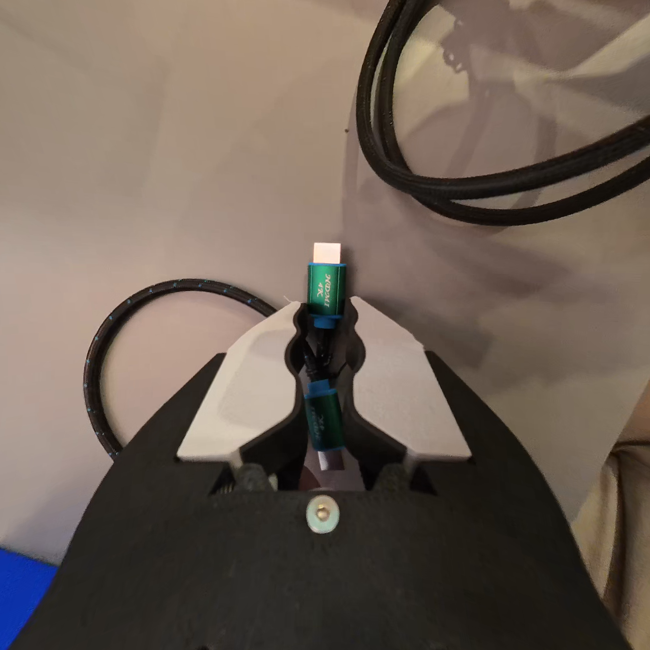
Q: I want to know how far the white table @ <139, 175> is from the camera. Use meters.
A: About 0.144 m.
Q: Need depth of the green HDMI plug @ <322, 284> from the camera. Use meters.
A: About 0.131 m.
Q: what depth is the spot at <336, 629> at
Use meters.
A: About 0.037 m.
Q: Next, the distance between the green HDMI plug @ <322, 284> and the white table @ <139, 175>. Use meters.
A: About 0.114 m.
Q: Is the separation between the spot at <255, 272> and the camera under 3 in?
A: No.
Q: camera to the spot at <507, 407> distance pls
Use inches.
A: About 5.8 in.
